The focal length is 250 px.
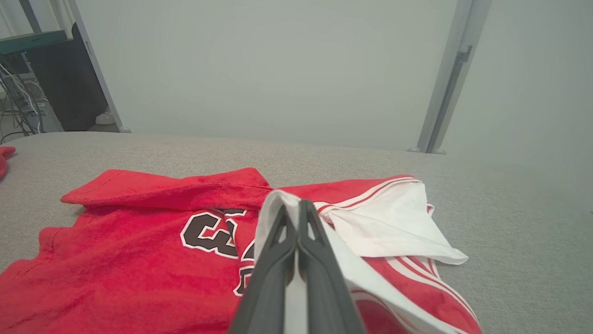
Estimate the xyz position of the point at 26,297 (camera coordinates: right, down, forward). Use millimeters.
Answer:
(-223, 107, 184)

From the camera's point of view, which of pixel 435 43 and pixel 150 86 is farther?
pixel 150 86

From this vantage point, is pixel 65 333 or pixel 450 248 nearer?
pixel 65 333

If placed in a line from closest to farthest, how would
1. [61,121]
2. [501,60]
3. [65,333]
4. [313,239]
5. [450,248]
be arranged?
1. [313,239]
2. [65,333]
3. [450,248]
4. [501,60]
5. [61,121]

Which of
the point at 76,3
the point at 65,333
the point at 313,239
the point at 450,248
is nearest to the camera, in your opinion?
the point at 313,239

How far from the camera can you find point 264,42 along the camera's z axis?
2.110 feet

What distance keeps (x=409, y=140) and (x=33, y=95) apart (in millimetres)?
1640

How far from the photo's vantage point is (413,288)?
0.585 feet

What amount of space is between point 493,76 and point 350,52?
34.1 cm

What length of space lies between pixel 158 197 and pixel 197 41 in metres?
0.557

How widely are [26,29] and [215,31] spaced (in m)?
1.416

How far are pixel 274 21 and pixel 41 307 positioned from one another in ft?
2.127

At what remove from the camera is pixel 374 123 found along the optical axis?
70.4cm

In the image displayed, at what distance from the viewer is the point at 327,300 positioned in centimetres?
5.9

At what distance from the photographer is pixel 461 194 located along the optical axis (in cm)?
31.9

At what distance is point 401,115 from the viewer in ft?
2.233

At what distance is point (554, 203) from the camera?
31.3cm

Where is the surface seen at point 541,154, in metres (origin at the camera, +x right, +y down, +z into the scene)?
(0.667, -0.036, 0.668)

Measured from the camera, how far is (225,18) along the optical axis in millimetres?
628

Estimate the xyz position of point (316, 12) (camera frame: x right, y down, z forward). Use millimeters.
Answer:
(44, -351, 594)

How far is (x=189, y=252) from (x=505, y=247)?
0.311 m

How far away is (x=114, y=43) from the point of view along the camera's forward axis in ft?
2.314

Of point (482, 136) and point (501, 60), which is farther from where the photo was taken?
point (482, 136)
